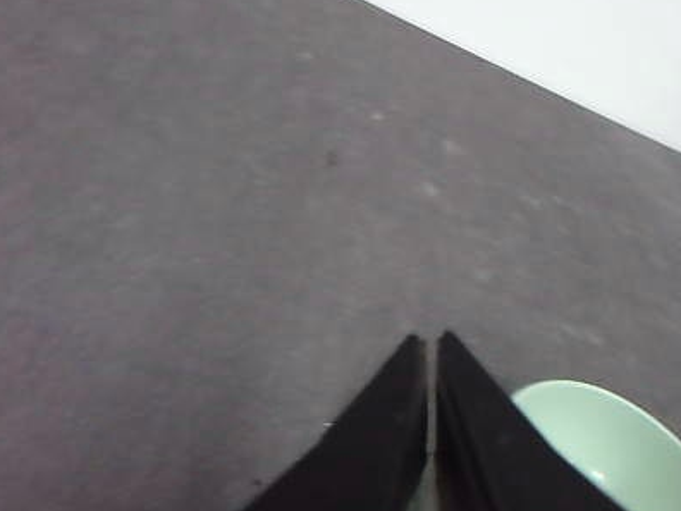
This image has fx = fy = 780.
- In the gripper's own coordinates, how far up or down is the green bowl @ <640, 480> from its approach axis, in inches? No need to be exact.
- down 8 inches
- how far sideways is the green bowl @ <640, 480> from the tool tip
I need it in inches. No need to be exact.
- right 4 inches
